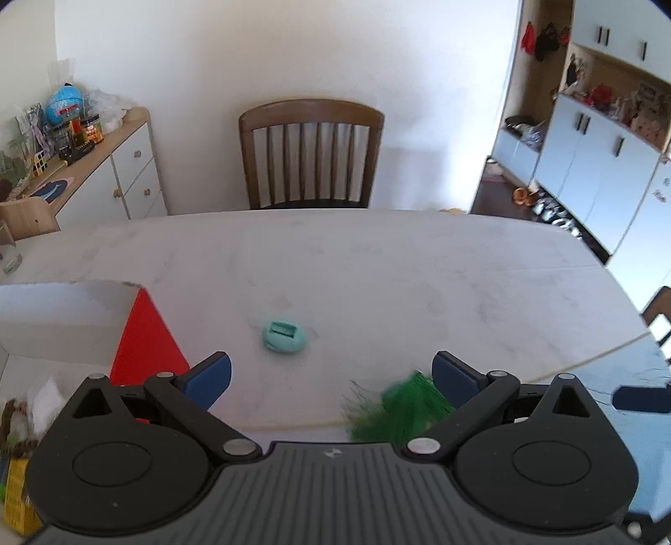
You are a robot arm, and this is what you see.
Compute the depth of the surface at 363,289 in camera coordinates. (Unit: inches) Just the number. 13.6
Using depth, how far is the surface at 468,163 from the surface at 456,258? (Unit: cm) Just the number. 99.4
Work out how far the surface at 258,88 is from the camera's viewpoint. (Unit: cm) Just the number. 85.6
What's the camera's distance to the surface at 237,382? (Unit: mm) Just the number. 257
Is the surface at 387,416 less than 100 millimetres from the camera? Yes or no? No.
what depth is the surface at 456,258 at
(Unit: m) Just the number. 0.395
